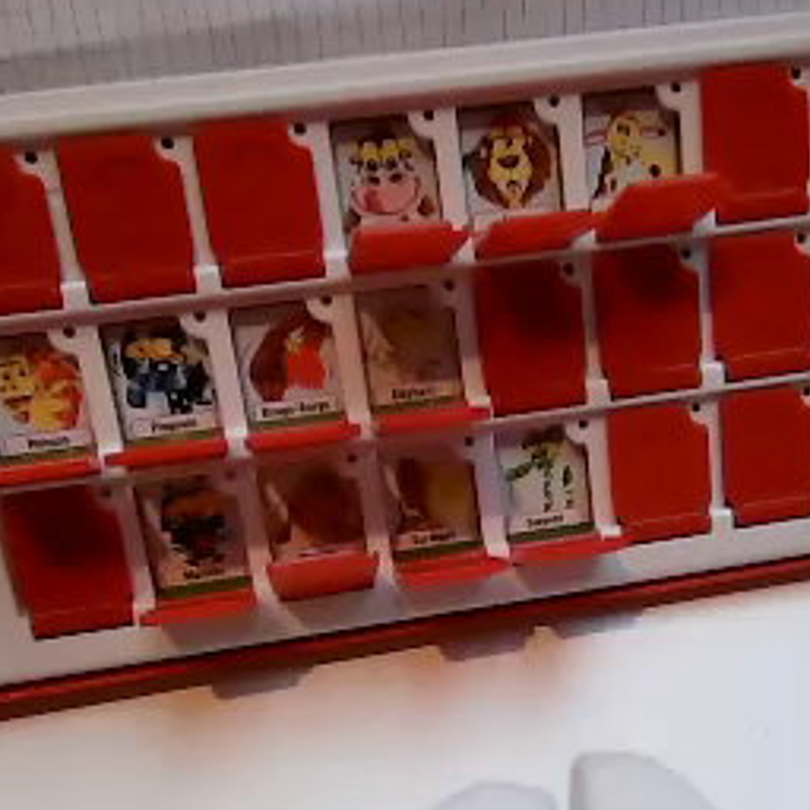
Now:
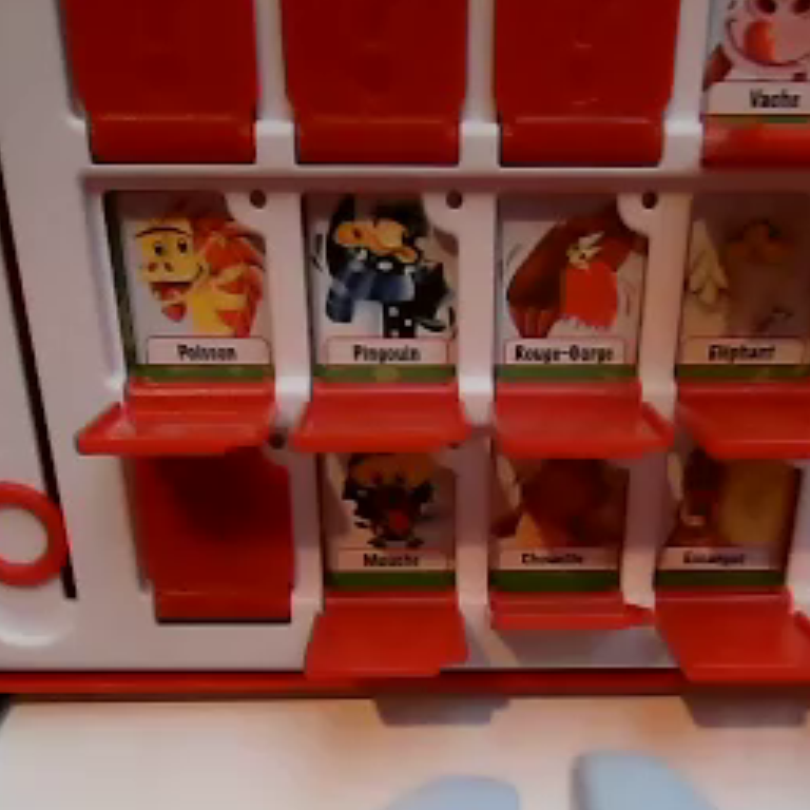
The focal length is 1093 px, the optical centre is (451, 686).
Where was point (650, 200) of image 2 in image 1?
[326, 301]
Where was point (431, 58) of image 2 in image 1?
[168, 231]
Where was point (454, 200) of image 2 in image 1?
[199, 317]
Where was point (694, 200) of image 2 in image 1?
[355, 298]
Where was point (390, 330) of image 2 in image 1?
[174, 409]
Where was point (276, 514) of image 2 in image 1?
[113, 544]
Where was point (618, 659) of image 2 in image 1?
[379, 616]
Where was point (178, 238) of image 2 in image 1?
[19, 368]
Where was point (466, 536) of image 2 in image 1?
[253, 541]
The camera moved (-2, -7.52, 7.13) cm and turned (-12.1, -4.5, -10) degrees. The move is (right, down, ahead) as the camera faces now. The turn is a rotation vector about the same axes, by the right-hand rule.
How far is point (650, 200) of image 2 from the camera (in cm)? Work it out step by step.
Same point in image 1: (326, 301)
Lens distortion: small
Corrected for the turn = (326, 301) rotated by (12.1, 4.5, 10) degrees = (501, 9)
Parallax in y = 9 − 200 = -191 px
Pixels from centre = 9 − 686 = -677 px
Depth = (focal length × move down − pixels from centre × move ahead) ÷ parallax = (1093 × (-7.52) − (-677) × 7.13) ÷ (-191) = (-8219.36 − (-4827.01)) ÷ (-191) = -3392.35 ÷ (-191) = 17.8 cm
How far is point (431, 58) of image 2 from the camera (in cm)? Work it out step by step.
Same point in image 1: (168, 231)
Lens distortion: small
Corrected for the turn = (168, 231) rotated by (12.1, 4.5, 10) degrees = (342, -102)
Parallax in y = -102 − 58 = -160 px
Pixels from centre = -102 − 686 = -788 px
Depth = (focal length × move down − pixels from centre × move ahead) ÷ parallax = (1093 × (-7.52) − (-788) × 7.13) ÷ (-160) = (-8219.36 − (-5618.44)) ÷ (-160) = -2600.92 ÷ (-160) = 16.3 cm
